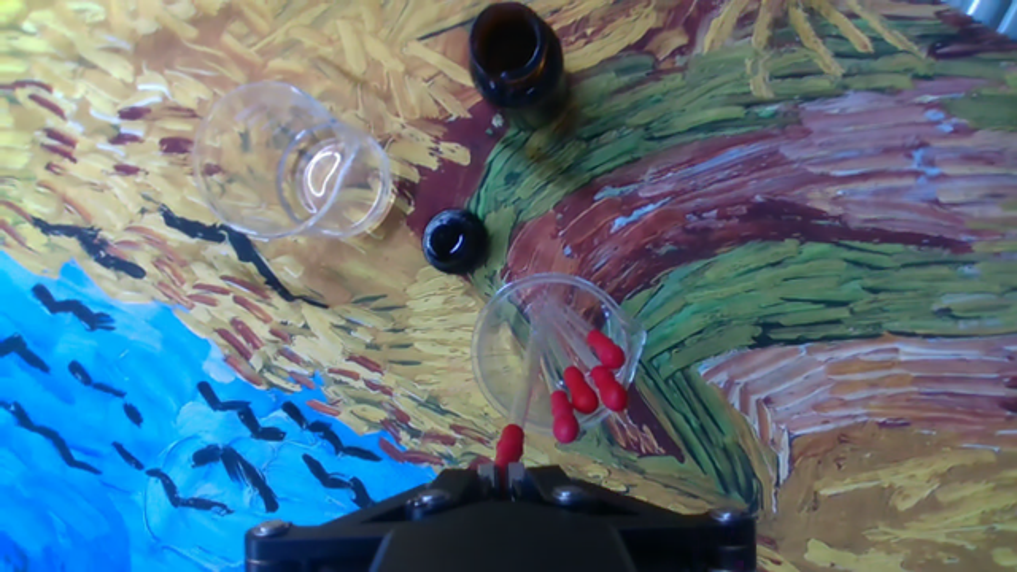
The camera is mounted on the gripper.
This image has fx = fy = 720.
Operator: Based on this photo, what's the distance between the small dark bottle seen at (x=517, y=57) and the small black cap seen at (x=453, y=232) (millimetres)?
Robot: 127 millimetres
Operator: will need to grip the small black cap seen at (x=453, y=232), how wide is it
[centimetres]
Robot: 4.2 centimetres
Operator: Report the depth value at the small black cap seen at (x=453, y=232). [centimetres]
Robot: 47.1 centimetres
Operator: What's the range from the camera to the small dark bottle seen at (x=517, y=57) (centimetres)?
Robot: 39.1 centimetres
